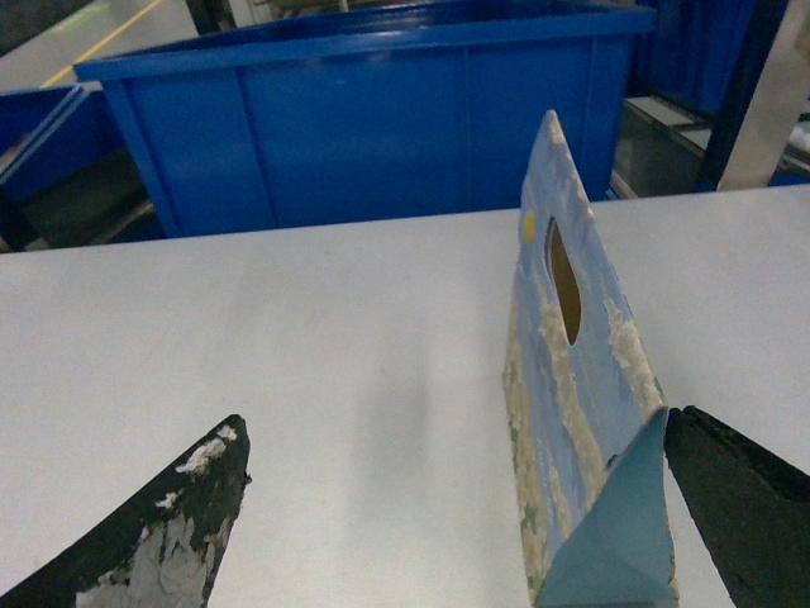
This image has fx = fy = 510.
Is the bag at (x=576, y=381) left or right of the robot hand? Format: JSON
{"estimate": "right"}

